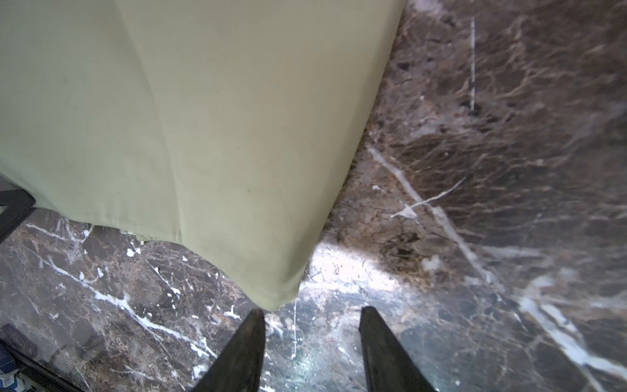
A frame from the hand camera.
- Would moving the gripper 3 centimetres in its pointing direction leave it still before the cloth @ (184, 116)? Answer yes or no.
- yes
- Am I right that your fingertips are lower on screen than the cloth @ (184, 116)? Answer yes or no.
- yes
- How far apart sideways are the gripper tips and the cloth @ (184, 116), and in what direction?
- left 7.2 centimetres
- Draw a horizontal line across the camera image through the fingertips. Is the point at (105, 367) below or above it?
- below
